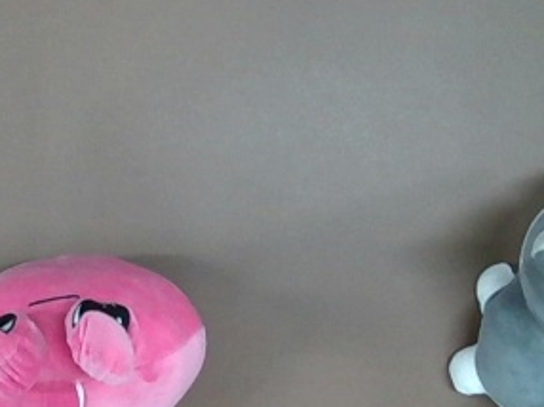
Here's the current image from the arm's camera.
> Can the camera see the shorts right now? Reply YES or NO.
NO.
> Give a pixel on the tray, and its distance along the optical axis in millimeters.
Not in view.
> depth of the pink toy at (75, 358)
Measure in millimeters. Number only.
425
